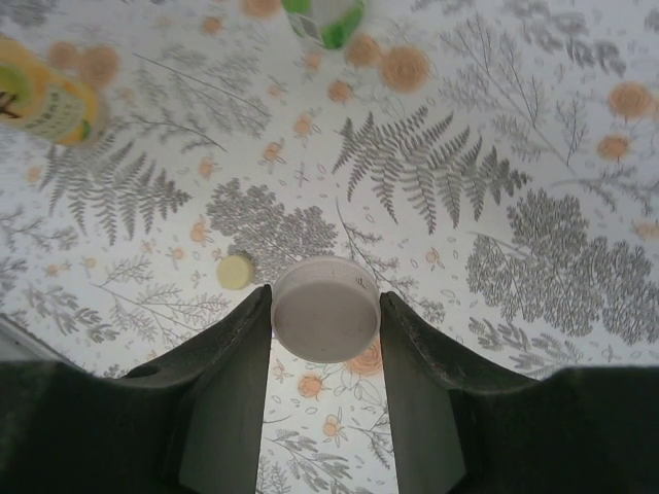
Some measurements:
Input: Which is nearest the camera out of pixel (37, 251) and pixel (404, 339)?
A. pixel (37, 251)
B. pixel (404, 339)
Output: B. pixel (404, 339)
Input: Distance, pixel (612, 307) to pixel (325, 224)?
A. 230 mm
B. 54 mm
C. 142 mm
D. 88 mm
Output: A. 230 mm
Input: Is pixel (612, 307) or pixel (146, 357) the nearer one?
A. pixel (612, 307)
B. pixel (146, 357)
Output: A. pixel (612, 307)
Input: depth of pixel (370, 113)
A. 342 mm
B. 682 mm
Output: A. 342 mm
Input: Give the 3D distance separating pixel (146, 357) and pixel (370, 113).
A. 292 mm
B. 524 mm
Output: A. 292 mm
Input: What's the z-distance of pixel (550, 265) from the camera?
A. 313 mm
B. 165 mm
C. 593 mm
D. 87 mm
Output: A. 313 mm
Input: Estimate the distance from the camera to pixel (325, 224).
A. 343 mm
B. 163 mm
Output: A. 343 mm
